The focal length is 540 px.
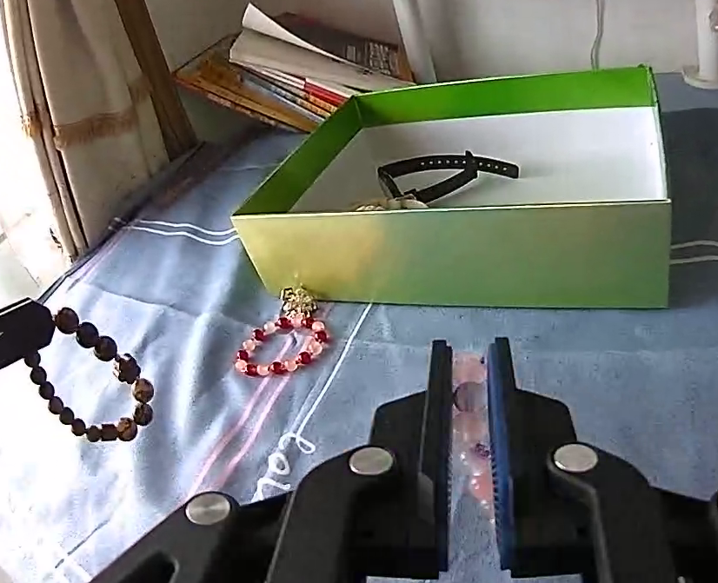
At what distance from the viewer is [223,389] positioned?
34.0cm

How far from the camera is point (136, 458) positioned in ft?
1.024

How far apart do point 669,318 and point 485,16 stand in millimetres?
494

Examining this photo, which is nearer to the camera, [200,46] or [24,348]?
[24,348]

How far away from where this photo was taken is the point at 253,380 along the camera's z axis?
0.339 metres

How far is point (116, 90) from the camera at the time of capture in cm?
54.6

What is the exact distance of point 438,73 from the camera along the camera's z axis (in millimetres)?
673

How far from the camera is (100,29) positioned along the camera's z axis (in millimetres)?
503

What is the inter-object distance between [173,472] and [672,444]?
0.269 m

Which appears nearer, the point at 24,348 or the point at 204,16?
the point at 24,348

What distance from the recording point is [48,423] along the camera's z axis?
366mm

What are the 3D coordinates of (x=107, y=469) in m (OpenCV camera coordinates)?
(-0.169, 0.119, 0.311)

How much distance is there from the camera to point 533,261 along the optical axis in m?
0.278

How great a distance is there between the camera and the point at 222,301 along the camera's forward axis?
1.324 ft

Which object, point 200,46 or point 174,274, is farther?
point 200,46

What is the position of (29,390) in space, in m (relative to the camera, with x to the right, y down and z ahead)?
(-0.300, 0.096, 0.409)

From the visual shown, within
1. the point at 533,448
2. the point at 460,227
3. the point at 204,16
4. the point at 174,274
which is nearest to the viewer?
the point at 533,448

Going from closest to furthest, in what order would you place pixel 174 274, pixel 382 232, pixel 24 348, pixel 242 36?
pixel 24 348 < pixel 382 232 < pixel 174 274 < pixel 242 36

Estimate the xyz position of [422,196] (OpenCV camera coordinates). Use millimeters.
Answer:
(49, -75, 418)

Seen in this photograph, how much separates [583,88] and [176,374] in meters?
0.386

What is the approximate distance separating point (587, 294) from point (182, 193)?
1.641ft

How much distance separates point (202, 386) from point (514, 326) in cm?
20.4

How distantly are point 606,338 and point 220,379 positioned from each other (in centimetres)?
24.2
